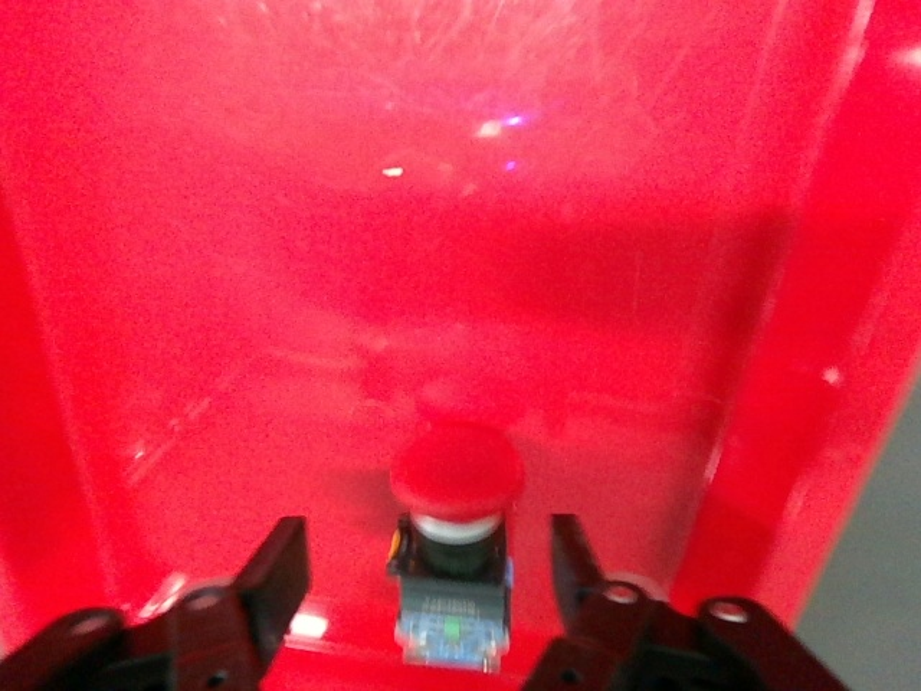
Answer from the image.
1. If the end effector wanted to touch the red-capped button at 462,471, how should it shift along each of its own axes? Roughly is fine.
right: 0.01 meters; up: 0.03 meters; forward: 0.00 meters
